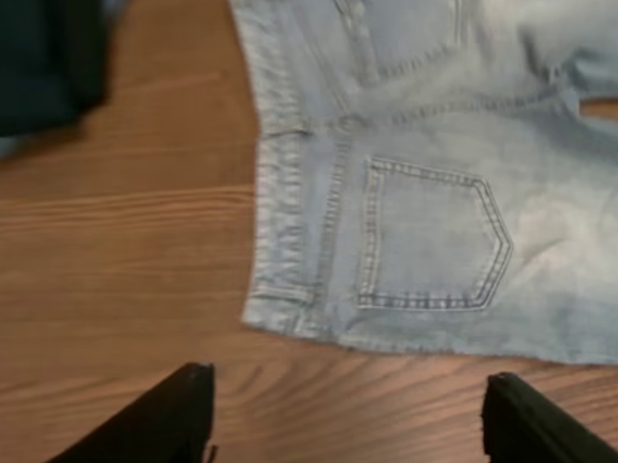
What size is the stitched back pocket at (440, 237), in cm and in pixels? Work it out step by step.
True span ≈ 12.9 cm
Edge pixels: (365, 232), (511, 243)
Span in pixels = √((511 − 365)² + (243 − 232)²) = 146 px
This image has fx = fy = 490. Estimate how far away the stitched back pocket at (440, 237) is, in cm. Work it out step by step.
Depth = focal length × true span / span in pixels = 490 × 12.9 / 146 = 43.3 cm
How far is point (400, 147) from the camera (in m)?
0.454
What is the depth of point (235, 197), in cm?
44.5
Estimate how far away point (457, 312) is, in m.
0.414
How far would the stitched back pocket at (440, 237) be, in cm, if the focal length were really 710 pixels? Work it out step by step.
Depth = focal length × true span / span in pixels = 710 × 12.9 / 146 = 62.7 cm
